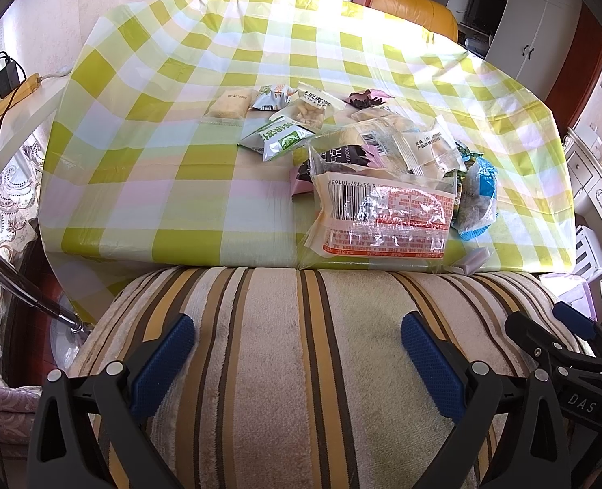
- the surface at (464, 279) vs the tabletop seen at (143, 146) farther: the tabletop seen at (143, 146)
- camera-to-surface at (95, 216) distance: 17 cm
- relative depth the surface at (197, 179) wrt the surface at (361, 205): 6 cm
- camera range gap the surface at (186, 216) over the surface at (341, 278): 3 cm
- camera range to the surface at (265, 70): 37 cm
